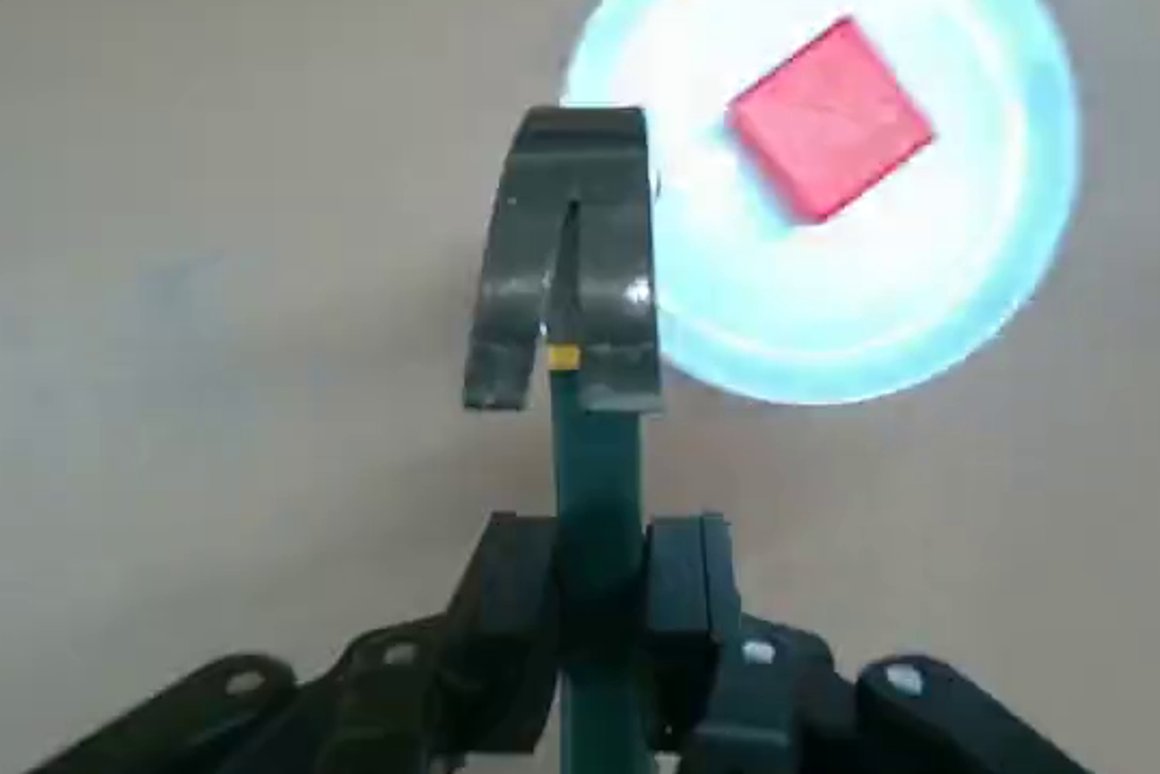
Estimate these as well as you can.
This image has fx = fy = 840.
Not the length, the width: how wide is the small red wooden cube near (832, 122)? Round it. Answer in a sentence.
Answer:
The real width of the small red wooden cube near (832, 122) is roughly 5 centimetres.
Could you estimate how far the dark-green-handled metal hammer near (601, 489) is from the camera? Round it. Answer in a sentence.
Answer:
The distance from the camera to the dark-green-handled metal hammer near (601, 489) is 12 centimetres.
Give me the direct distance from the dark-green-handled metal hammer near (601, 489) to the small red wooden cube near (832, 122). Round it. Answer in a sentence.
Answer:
The dark-green-handled metal hammer near (601, 489) and the small red wooden cube near (832, 122) sit about 18 centimetres from each other.
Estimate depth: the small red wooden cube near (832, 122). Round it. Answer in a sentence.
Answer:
In camera coordinates, the small red wooden cube near (832, 122) has a depth of 27 centimetres.
